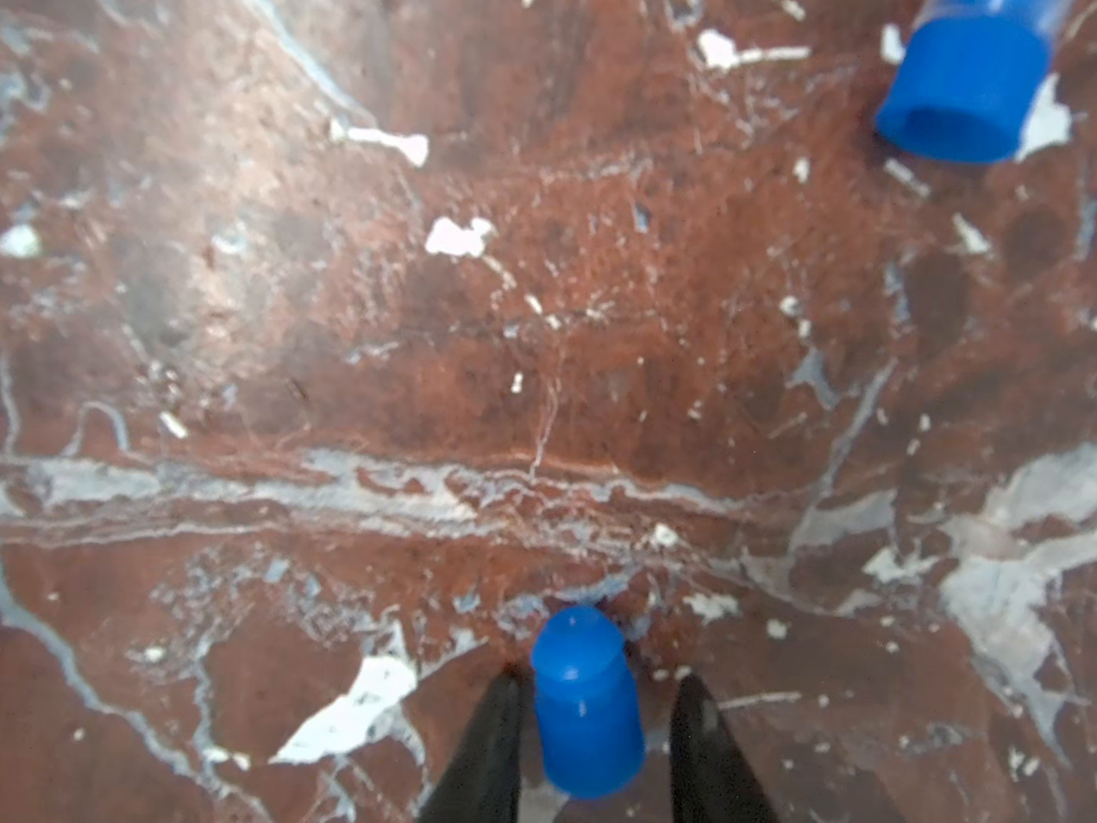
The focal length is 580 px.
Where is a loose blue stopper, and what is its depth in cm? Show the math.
Pixel: (586, 713)
Opposite edges: (535, 710), (637, 693)
Size in the image = sqrt((637 - 535)^2 + (710 - 693)^2) = 103 px
Real size: about 1.6 cm
Distance = focal length * real size / size in the image = 580 * 1.6 / 103 = 9.0 cm
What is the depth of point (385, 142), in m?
0.075
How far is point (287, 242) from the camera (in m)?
0.077
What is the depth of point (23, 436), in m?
0.081
